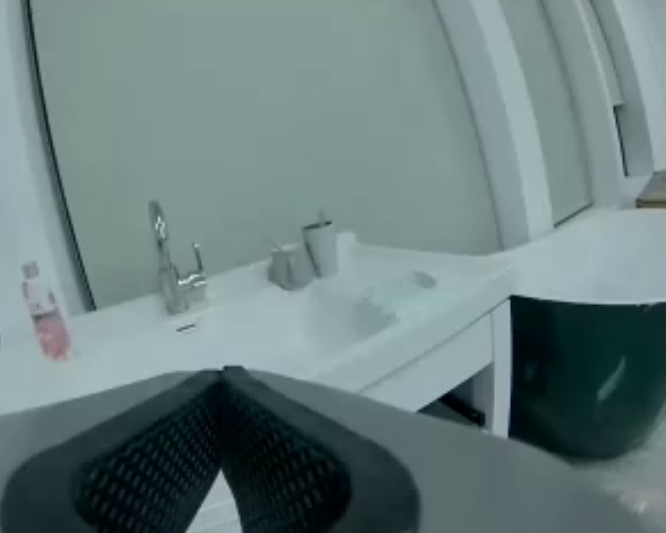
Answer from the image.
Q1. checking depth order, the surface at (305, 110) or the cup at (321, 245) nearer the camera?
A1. The cup at (321, 245).

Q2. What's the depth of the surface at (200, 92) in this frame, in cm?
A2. Approximately 84.6 centimeters.

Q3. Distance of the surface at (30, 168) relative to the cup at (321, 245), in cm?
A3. Approximately 70.2 centimeters.

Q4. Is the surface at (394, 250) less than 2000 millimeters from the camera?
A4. Yep.

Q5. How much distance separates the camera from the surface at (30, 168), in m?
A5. Approximately 0.552 meters.

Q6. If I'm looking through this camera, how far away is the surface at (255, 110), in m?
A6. Approximately 0.935 meters.

